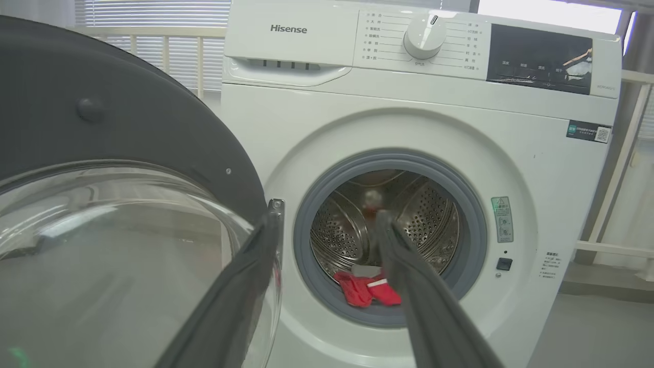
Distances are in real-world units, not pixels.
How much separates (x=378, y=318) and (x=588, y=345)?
104.4cm

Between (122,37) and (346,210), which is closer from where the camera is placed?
(346,210)

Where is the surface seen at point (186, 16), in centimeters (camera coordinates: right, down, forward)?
(-72.0, -82.9, 124.2)

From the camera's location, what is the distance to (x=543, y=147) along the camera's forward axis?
361 mm

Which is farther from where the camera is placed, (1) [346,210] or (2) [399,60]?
(1) [346,210]

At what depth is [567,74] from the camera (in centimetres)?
34.6

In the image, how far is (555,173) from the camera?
1.199ft

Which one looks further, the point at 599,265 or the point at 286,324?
the point at 599,265

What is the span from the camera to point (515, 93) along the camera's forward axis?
355 mm

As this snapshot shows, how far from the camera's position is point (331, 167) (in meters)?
0.416

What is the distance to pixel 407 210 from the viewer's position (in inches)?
29.88

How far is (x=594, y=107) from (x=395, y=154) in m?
0.297

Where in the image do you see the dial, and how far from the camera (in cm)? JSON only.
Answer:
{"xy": [424, 36], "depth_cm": 34.4}

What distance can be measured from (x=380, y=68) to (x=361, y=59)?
0.031 metres

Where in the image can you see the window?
(546, 10)

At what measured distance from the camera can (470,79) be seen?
0.358 m

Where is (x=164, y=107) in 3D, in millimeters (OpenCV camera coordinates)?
(-148, -64, 225)

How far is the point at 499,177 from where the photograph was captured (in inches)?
15.33

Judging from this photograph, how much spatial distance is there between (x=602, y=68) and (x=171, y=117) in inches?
22.50
